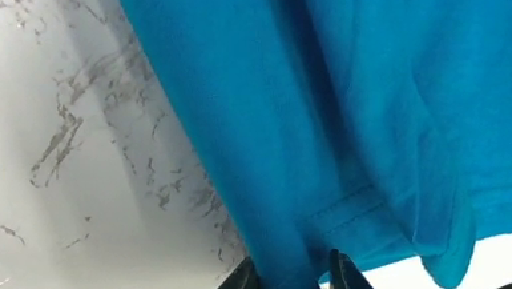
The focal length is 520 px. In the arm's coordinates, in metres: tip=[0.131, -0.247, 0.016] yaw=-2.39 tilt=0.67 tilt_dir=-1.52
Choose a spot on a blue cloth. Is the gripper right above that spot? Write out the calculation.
Blue cloth: at (394, 61)
Where the gripper would land: (293, 268)
Offset right in the image: about 0.028 m
Offset up in the image: about 0.056 m
Image right, in the arm's axes = (cos(yaw), sin(yaw)) = (cos(-2.39), sin(-2.39)) = (-0.731, -0.683)
Image up, in the arm's axes = (-sin(yaw), cos(yaw)) = (0.683, -0.731)
Move = offset right * image right + offset up * image up = 0.028 * (-0.731, -0.683) + 0.056 * (0.683, -0.731) = (0.018, -0.060) m
Goal = tip + move = (0.131, -0.247) + (0.018, -0.060) = (0.149, -0.307) m
Length of the move = sqrt(0.018^2 + (-0.060)^2) = 0.063 m
Lined up (within 0.02 m)? 0.063 >= 0.02, so no
